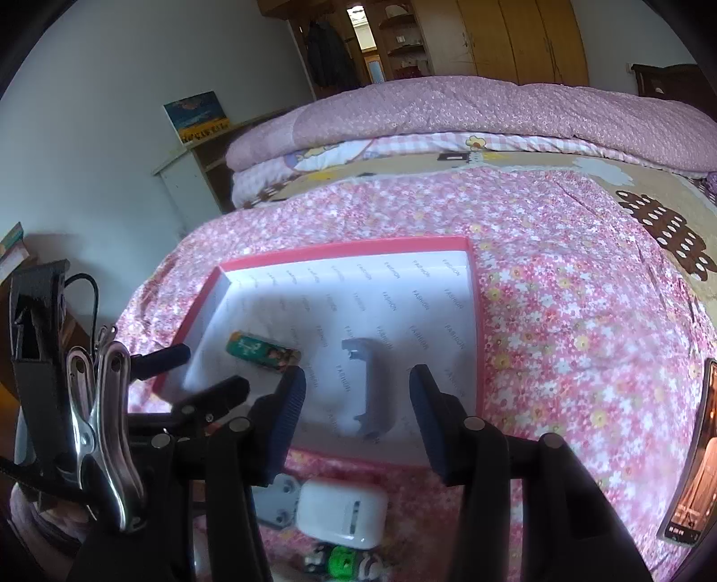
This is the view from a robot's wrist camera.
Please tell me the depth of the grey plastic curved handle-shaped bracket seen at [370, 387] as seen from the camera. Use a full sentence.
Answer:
In this image, the depth of the grey plastic curved handle-shaped bracket seen at [370, 387] is roughly 18.7 cm.
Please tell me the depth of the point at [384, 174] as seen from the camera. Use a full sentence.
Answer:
In this image, the depth of the point at [384, 174] is roughly 55.9 cm.
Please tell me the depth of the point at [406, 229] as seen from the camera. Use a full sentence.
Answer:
In this image, the depth of the point at [406, 229] is roughly 33.2 cm.
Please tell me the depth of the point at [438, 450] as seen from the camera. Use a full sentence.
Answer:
In this image, the depth of the point at [438, 450] is roughly 7.2 cm.
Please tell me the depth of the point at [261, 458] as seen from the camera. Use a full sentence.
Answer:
In this image, the depth of the point at [261, 458] is roughly 6.6 cm.
